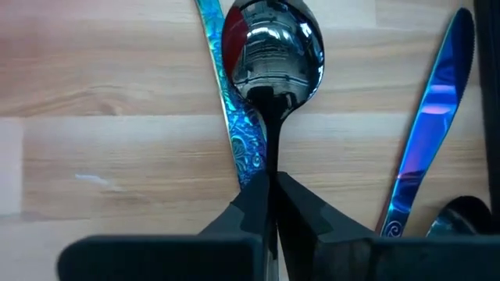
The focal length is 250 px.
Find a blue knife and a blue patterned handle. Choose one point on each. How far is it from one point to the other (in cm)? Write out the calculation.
Blue knife: pixel (429, 117), depth ≈ 12.8 cm
Blue patterned handle: pixel (235, 117), depth ≈ 11.5 cm
Difference in the image plane ≈ 9.8 cm
Depth difference = 12.8 - 11.5 = 1.3 cm
Total distance = sqrt(difference in the image plane^2 + depth difference^2) = sqrt(9.8^2 + 1.3^2) = 9.9 cm
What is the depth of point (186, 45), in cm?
11.7
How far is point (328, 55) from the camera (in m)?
0.126
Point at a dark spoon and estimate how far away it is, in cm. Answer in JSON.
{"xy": [273, 47], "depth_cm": 10.0}
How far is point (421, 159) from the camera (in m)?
0.126
